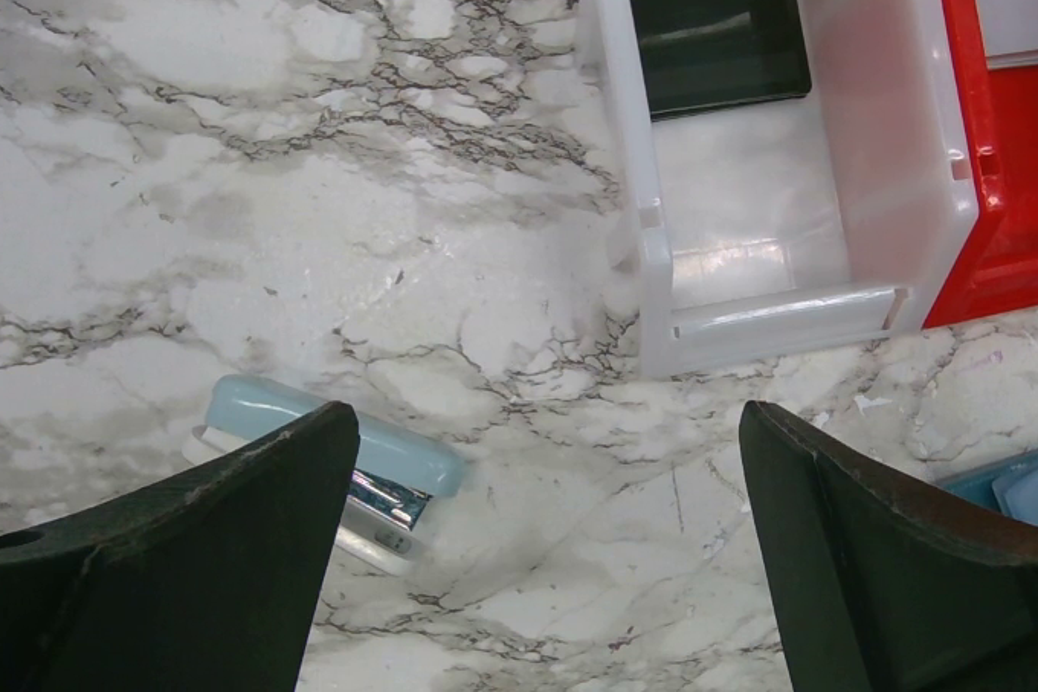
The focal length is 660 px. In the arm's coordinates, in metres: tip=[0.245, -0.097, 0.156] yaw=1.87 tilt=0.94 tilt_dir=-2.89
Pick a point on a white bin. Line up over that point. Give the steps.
White bin: pixel (799, 219)
Spot straight below the gripper: (539, 396)
Error right in the picture: about 0.118 m
Error up in the picture: about 0.081 m
Picture right, in the arm's axes = (cos(yaw), sin(yaw)) = (cos(1.87), sin(1.87)) = (-0.295, 0.956)
Picture up, in the arm's axes = (-sin(yaw), cos(yaw)) = (-0.956, -0.295)
Move = error right * picture right + error up * picture up = 0.118 * (-0.295, 0.956) + 0.081 * (-0.956, -0.295) = (-0.112, 0.089) m
New position = tip + move = (0.245, -0.097) + (-0.112, 0.089) = (0.133, -0.008) m
Distance to move = sqrt((-0.112)^2 + 0.089^2) = 0.143 m
Lined up before the move (within 0.02 m)? 0.143 >= 0.02, so no
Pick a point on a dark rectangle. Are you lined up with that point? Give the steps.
Dark rectangle: pixel (718, 34)
Spot straight below the gripper: (539, 396)
Error right in the picture: about 0.079 m
Error up in the picture: about 0.161 m
Picture right, in the arm's axes = (cos(yaw), sin(yaw)) = (cos(1.87), sin(1.87)) = (-0.295, 0.956)
Picture up, in the arm's axes = (-sin(yaw), cos(yaw)) = (-0.956, -0.295)
Move = error right * picture right + error up * picture up = 0.079 * (-0.295, 0.956) + 0.161 * (-0.956, -0.295) = (-0.177, 0.028) m
New position = tip + move = (0.245, -0.097) + (-0.177, 0.028) = (0.068, -0.069) m
Distance to move = sqrt((-0.177)^2 + 0.028^2) = 0.179 m
Lined up (within 0.02 m)? 0.179 >= 0.02, so no
